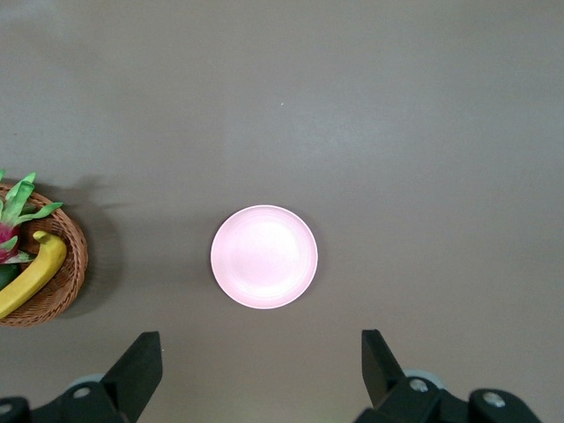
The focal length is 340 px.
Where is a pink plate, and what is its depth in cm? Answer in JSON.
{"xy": [264, 256], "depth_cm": 64.6}
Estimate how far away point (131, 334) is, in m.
0.664
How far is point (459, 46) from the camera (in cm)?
61.7
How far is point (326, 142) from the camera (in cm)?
63.1
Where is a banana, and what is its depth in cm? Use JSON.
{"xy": [31, 275], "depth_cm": 58.4}
